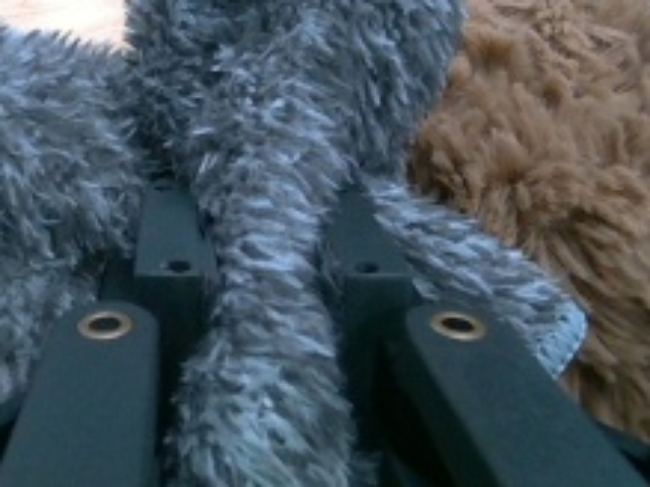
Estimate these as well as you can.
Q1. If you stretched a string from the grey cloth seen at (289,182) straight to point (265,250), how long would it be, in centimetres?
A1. The distance is about 1 cm.

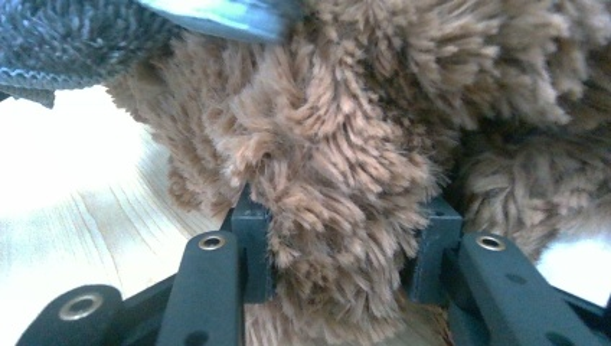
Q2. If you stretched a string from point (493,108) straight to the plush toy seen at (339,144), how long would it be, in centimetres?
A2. The distance is about 4 cm.

